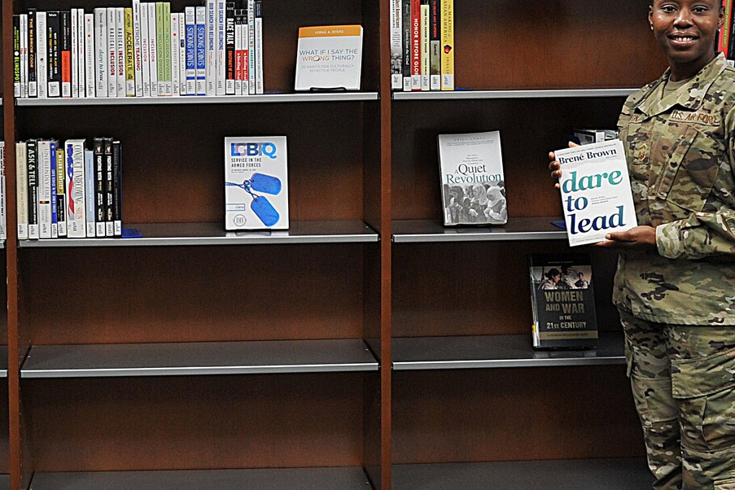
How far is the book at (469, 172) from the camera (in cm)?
344.3
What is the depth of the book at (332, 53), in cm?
339.6
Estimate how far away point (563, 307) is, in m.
3.430
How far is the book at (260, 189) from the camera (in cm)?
344.7
